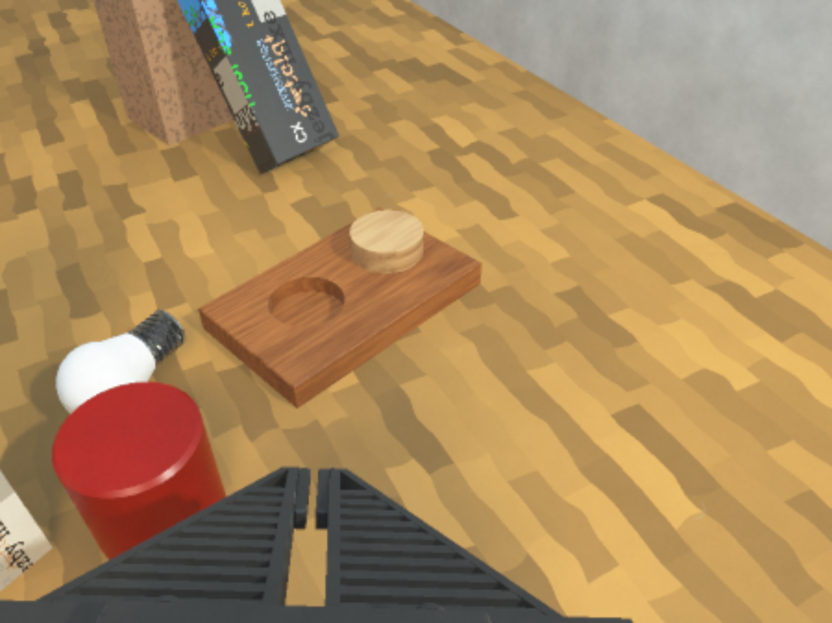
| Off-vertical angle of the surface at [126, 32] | 0° |
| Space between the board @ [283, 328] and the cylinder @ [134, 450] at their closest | 0.040 metres |
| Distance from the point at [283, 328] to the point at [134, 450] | 0.095 metres |
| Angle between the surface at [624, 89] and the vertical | 0° |
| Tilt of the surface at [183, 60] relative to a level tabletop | 90° |
